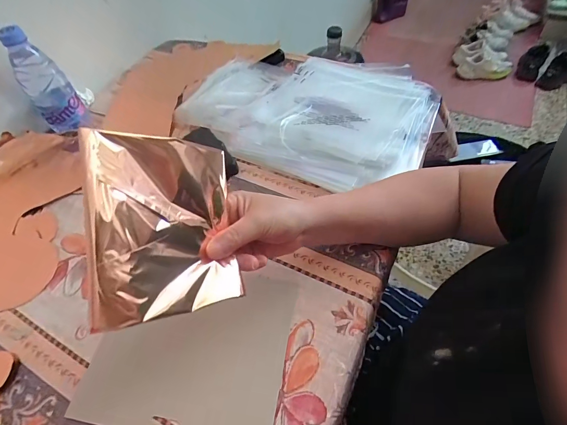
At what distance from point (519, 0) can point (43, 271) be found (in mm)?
2459

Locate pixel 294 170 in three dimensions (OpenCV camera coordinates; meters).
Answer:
(0.015, -0.059, 0.459)

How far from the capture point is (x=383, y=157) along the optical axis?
1.476 ft

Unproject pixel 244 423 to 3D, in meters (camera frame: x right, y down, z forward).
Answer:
(-0.035, 0.188, 0.293)

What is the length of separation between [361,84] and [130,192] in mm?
461

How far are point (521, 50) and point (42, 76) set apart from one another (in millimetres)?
2135

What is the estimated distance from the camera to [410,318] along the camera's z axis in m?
0.50

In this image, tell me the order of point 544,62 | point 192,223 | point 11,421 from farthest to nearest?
point 544,62 → point 11,421 → point 192,223

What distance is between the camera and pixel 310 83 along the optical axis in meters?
0.58

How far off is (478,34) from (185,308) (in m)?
2.12

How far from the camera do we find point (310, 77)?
0.59m

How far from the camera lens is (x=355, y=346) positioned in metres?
0.33

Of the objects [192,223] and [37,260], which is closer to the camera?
[192,223]

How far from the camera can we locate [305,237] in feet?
1.10

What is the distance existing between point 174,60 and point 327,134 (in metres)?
0.42

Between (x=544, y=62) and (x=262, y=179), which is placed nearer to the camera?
(x=262, y=179)

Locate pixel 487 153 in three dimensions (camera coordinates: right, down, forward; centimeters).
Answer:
(48.7, -14.2, 78.6)

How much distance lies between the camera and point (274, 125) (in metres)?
0.51

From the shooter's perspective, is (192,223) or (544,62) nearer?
(192,223)

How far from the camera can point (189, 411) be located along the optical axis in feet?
0.99

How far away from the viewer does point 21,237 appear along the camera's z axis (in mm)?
428

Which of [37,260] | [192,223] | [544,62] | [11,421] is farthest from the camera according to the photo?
[544,62]

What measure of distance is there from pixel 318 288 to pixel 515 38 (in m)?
2.21
